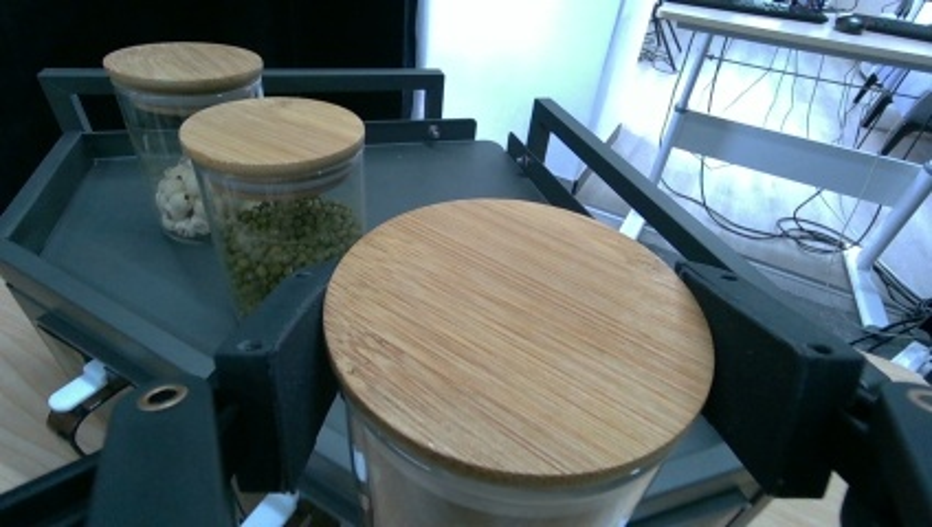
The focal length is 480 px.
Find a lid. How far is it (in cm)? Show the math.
Pixel: (517, 334)
Endpoints: (323, 314), (710, 372)
Apparent size = √((710 - 323)² + (372 - 314)²) = 391 px
Actual size ≈ 6.1 cm
Depth = focal length · actual size / apparent size = 480 · 6.1 / 391 = 7.5 cm
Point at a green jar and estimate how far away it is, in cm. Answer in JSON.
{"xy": [273, 207], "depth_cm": 16.8}
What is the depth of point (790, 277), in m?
1.67
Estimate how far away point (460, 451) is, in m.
0.06
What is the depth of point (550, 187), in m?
0.29
